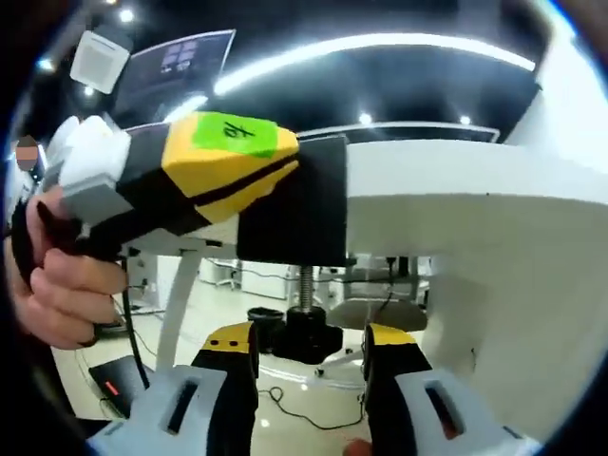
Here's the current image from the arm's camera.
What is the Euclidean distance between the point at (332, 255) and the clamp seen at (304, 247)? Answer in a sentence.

The Euclidean distance from the point at (332, 255) to the clamp seen at (304, 247) measures 1.2 cm.

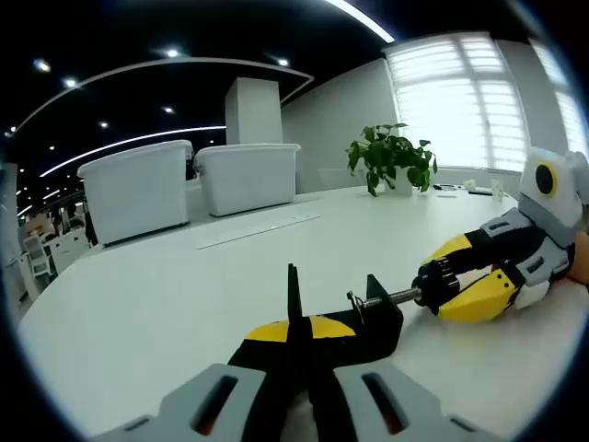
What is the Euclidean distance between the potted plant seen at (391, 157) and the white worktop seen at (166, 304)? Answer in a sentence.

The Euclidean distance from the potted plant seen at (391, 157) to the white worktop seen at (166, 304) measures 84.7 cm.

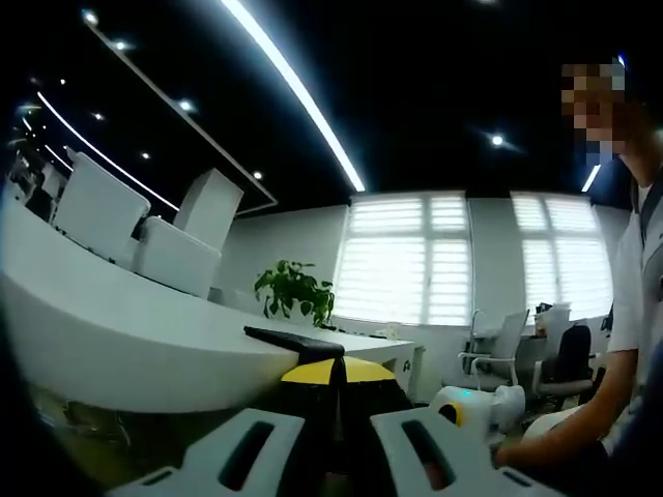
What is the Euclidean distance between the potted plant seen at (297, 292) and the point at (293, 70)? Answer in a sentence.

The Euclidean distance from the potted plant seen at (297, 292) to the point at (293, 70) measures 176.2 cm.

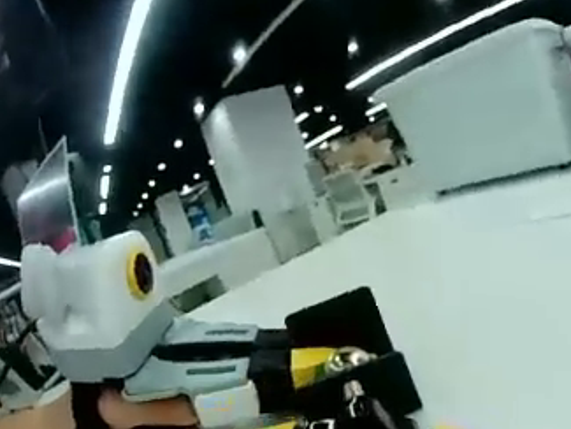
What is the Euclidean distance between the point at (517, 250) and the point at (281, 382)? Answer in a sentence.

The Euclidean distance from the point at (517, 250) to the point at (281, 382) measures 24.6 cm.

